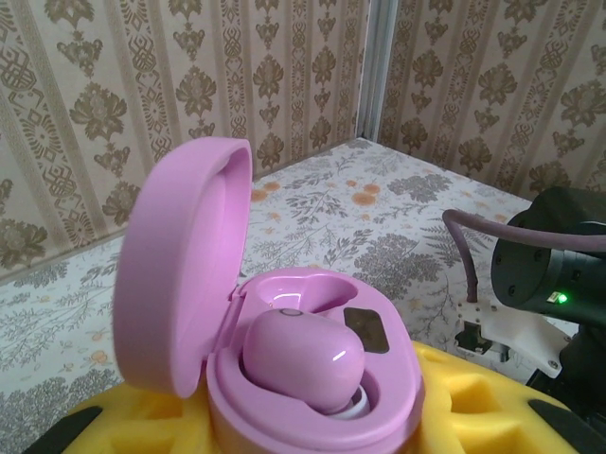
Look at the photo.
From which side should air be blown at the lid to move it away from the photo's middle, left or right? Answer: right
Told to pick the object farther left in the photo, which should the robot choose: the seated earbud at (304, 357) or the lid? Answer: the lid
